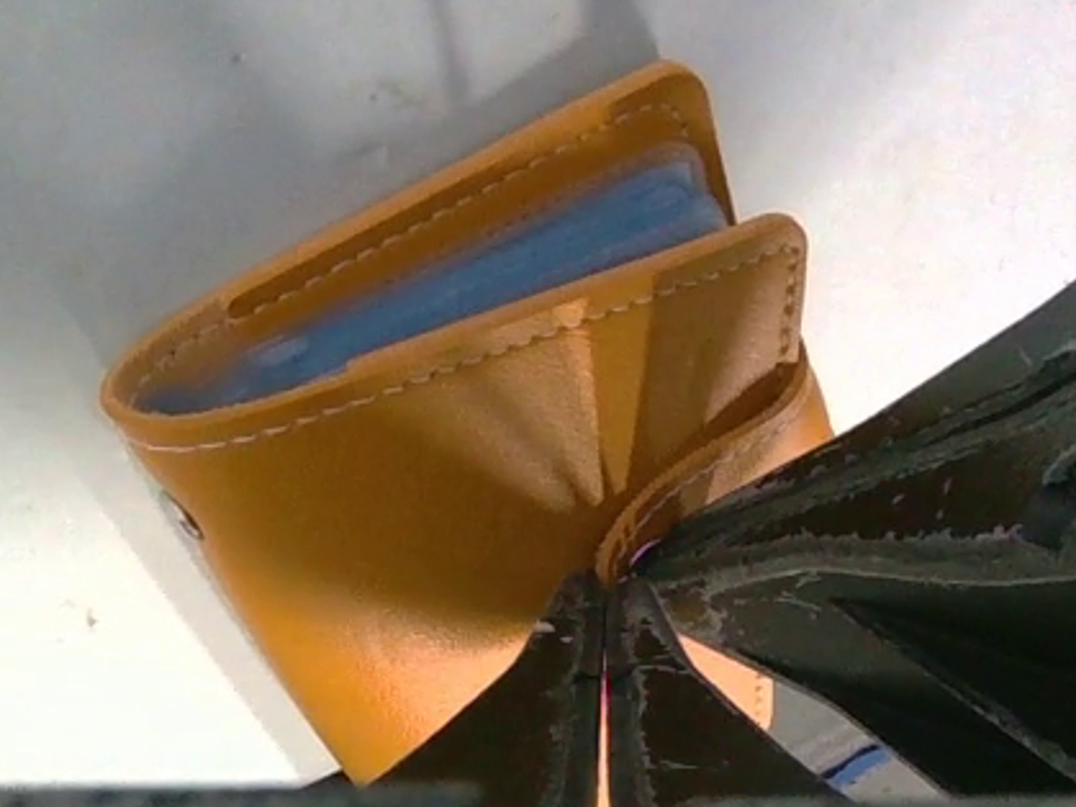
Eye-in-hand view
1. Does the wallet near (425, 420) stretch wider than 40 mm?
Yes.
